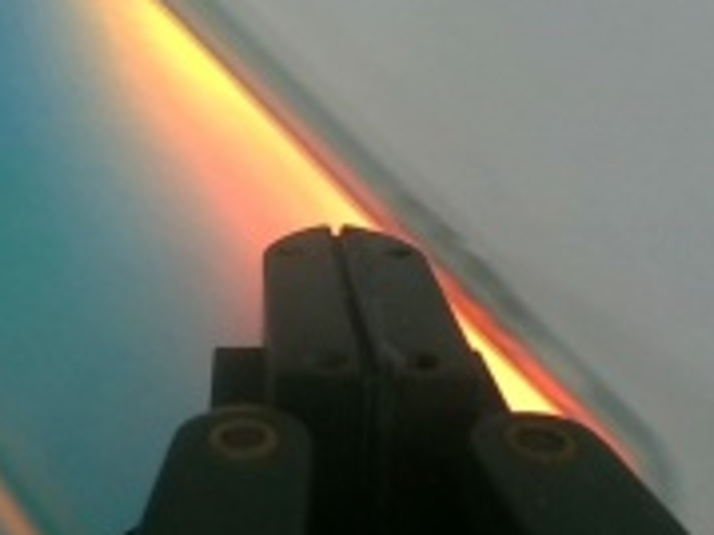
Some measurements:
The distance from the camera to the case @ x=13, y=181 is 5 inches.
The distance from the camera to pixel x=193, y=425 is 3 inches.
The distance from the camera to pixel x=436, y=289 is 4 inches.
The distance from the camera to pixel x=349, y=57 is 5 inches.
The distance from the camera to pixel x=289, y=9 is 5 inches.
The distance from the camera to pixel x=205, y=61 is 5 inches.
